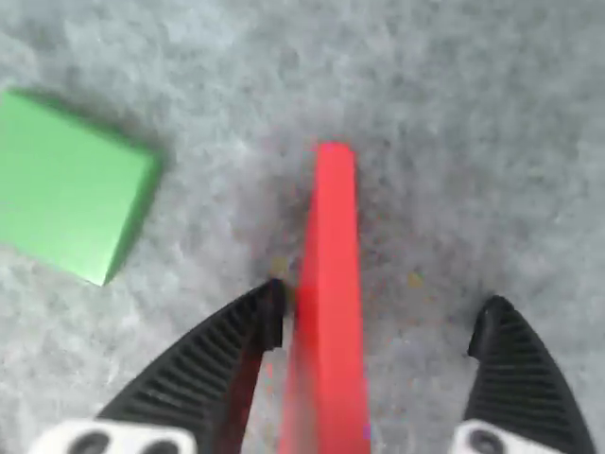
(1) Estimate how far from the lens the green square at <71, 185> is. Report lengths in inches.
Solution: 4.0 in.
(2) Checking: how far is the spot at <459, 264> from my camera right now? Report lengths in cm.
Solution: 11.7 cm.
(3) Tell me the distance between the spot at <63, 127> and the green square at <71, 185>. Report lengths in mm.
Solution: 13 mm.
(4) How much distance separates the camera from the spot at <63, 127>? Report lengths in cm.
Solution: 9.7 cm.
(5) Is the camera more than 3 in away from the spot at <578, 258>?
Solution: Yes.
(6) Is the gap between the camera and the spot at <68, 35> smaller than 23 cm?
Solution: Yes.
